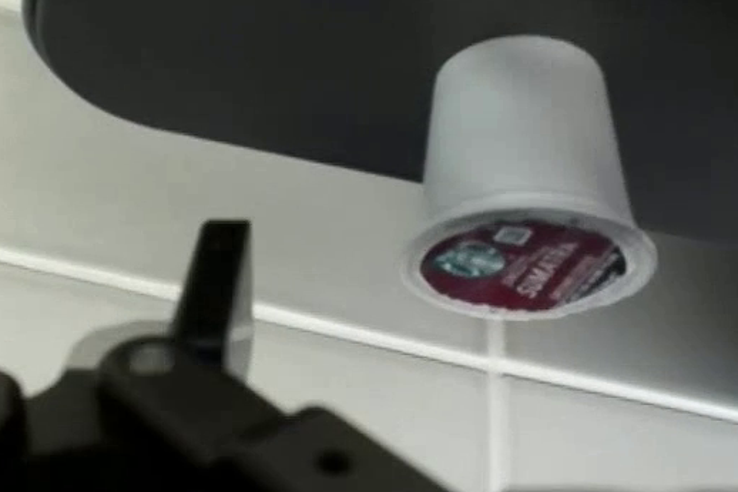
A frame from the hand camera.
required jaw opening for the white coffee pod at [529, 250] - 4.0 cm
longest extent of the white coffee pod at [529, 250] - 6.1 cm
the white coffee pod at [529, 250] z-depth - 20.6 cm
